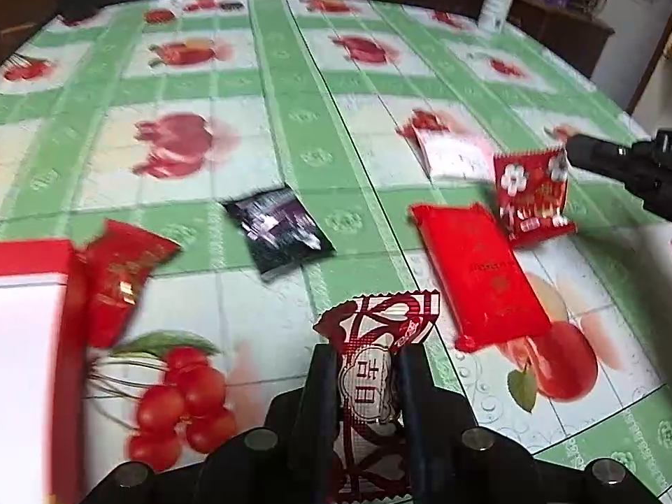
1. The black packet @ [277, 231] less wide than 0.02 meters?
No.
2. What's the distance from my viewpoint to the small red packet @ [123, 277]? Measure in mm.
The z-distance from the camera to the small red packet @ [123, 277] is 186 millimeters.
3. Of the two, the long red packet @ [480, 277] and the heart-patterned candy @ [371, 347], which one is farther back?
Comparing the heart-patterned candy @ [371, 347] and the long red packet @ [480, 277], the more distant object is the long red packet.
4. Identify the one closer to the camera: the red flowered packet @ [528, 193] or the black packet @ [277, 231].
Of the two, the red flowered packet @ [528, 193] and the black packet @ [277, 231], the one nearest the camera is the black packet.
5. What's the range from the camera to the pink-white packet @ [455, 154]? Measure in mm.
Along the camera's viewing axis, the pink-white packet @ [455, 154] is 319 millimeters out.
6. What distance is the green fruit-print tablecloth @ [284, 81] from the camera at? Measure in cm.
The z-distance from the camera to the green fruit-print tablecloth @ [284, 81] is 38.4 centimeters.
